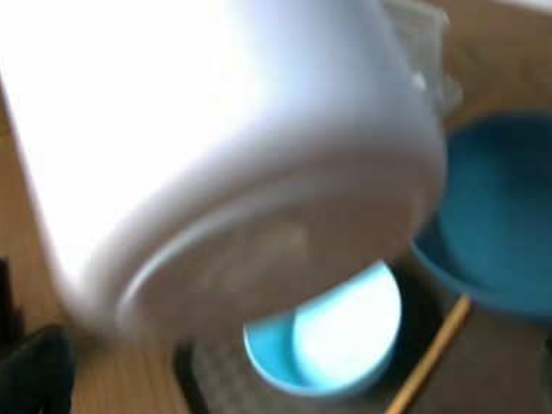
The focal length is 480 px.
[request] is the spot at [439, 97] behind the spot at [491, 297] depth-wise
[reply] yes
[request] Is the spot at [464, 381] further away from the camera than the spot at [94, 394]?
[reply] no
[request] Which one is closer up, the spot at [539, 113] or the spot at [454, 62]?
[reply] spot at [539, 113]
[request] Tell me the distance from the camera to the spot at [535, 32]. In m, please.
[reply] 0.548
